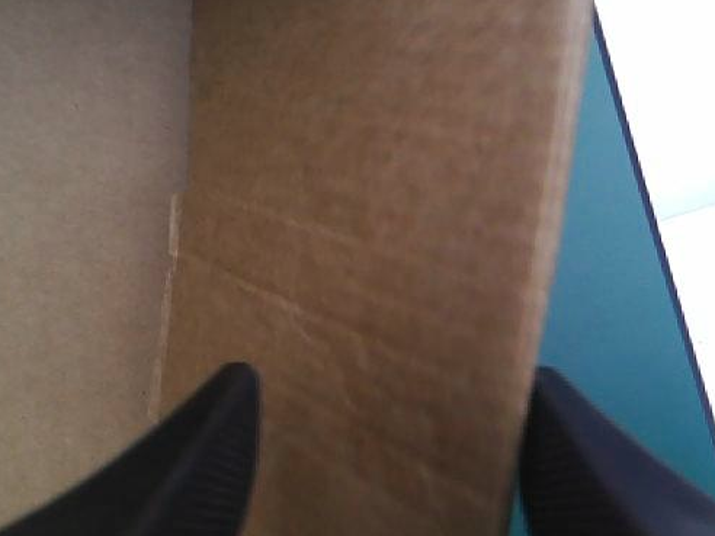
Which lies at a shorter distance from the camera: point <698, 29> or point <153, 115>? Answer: Point <153, 115> is nearer.
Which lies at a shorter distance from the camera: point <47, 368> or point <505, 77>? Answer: Point <505, 77> is nearer.
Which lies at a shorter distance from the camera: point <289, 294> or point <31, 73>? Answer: Point <289, 294> is nearer.
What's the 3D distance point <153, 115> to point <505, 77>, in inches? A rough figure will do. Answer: My estimate is 5 in.
